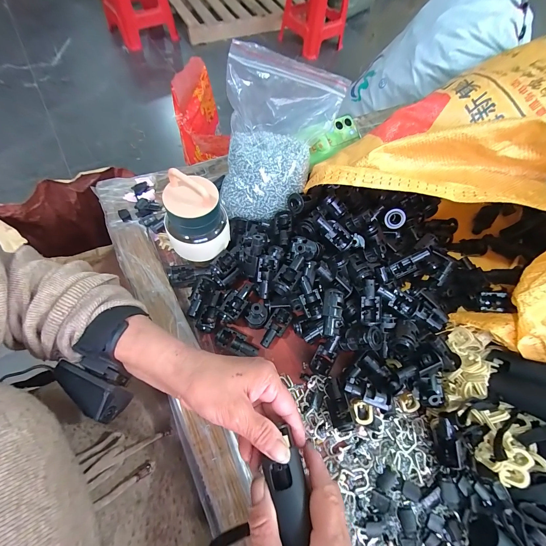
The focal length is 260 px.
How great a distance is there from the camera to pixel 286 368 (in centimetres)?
32.4

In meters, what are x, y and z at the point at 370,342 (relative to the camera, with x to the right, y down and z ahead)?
(0.114, 0.082, 0.304)

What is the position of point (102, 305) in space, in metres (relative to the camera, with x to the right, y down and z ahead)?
(-0.146, 0.028, 0.222)

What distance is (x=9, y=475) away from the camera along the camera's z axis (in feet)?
0.484

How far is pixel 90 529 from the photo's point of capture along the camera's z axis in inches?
6.85

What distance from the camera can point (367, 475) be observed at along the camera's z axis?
280mm

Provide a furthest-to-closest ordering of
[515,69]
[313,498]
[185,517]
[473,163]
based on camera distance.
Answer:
[515,69], [473,163], [185,517], [313,498]

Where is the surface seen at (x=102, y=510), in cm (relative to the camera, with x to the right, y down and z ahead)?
(-13.2, 18.4, 20.2)

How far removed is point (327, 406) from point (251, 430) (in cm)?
13.8

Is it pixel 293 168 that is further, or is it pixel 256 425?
pixel 293 168

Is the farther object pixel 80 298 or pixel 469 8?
pixel 469 8

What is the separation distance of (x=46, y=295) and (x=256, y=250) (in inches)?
8.03

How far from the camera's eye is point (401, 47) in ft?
2.513

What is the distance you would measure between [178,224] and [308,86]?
24.7 centimetres

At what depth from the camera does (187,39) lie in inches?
81.65

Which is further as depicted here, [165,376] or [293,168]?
[293,168]

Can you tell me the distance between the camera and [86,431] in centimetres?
23.8

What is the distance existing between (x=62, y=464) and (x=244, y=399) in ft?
0.416

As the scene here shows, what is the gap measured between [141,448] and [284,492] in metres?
0.154

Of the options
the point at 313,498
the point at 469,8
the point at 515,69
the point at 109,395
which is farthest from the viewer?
the point at 469,8

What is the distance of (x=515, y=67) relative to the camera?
0.417m

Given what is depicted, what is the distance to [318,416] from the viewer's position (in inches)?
11.76

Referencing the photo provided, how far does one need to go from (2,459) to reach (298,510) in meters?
0.185
